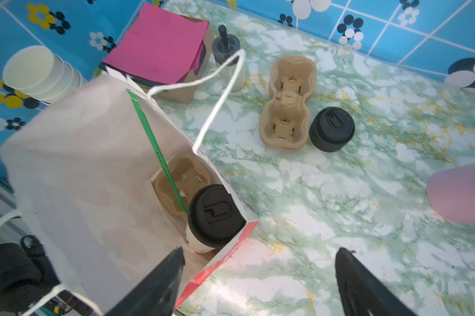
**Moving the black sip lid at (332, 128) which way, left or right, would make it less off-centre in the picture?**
left

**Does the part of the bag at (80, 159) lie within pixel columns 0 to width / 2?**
yes

